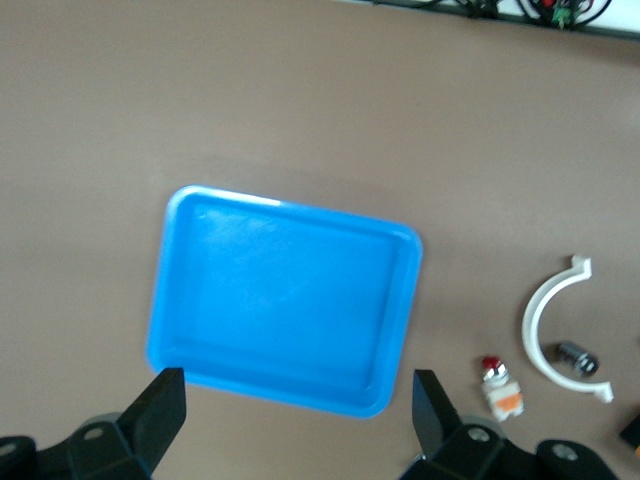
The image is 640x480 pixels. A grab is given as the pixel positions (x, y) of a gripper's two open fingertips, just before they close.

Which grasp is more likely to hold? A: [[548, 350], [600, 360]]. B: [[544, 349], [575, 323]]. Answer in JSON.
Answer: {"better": "A", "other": "misses"}

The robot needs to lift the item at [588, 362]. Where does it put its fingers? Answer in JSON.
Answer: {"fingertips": [[563, 372], [585, 341]]}

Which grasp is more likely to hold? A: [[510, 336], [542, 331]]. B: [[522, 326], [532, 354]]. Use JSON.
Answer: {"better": "A", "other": "too_narrow"}

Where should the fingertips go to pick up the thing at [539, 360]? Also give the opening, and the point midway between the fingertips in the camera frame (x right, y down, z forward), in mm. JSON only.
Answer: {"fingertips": [[514, 342], [539, 336]], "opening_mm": 35, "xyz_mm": [280, 131, 527]}

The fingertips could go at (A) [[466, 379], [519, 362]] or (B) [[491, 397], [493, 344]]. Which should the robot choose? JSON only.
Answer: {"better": "A", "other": "finger_hits_object"}

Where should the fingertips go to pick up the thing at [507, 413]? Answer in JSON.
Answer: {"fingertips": [[475, 393], [518, 377]]}

